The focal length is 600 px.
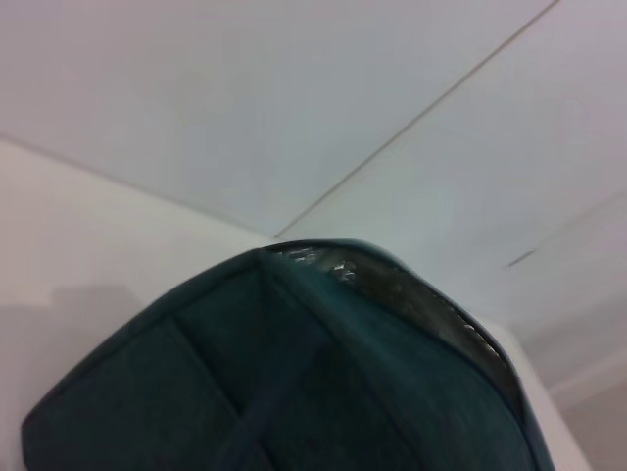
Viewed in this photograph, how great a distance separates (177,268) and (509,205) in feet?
1.337

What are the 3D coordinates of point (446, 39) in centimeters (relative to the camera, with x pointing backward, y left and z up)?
(-46.4, -10.7, 15.3)

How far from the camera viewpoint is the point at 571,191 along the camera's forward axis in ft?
2.341

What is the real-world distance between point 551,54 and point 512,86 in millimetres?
39

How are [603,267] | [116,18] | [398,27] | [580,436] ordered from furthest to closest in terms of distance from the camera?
[580,436] → [603,267] → [398,27] → [116,18]

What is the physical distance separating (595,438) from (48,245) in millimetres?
1503

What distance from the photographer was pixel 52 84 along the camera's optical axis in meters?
0.393

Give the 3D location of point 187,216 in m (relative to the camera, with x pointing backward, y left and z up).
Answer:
(-0.534, 0.107, 0.020)

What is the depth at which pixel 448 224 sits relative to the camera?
68.7cm

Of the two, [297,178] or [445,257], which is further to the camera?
[445,257]

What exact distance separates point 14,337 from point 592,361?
4.235ft

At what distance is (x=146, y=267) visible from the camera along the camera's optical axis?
44.9 cm

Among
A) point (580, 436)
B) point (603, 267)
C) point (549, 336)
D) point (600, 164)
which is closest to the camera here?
point (600, 164)

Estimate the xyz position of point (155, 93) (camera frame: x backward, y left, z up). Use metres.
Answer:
(-0.422, 0.107, 0.102)

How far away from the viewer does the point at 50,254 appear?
380 millimetres

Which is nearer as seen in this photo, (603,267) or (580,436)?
(603,267)

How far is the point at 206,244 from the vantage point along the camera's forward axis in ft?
1.749

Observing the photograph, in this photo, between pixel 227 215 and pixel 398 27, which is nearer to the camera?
pixel 398 27

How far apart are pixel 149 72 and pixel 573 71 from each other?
0.372 m

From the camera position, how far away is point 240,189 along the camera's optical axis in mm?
530

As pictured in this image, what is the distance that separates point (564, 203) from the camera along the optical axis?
2.397 feet

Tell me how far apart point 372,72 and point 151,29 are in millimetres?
173

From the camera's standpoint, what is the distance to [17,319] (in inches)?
12.96
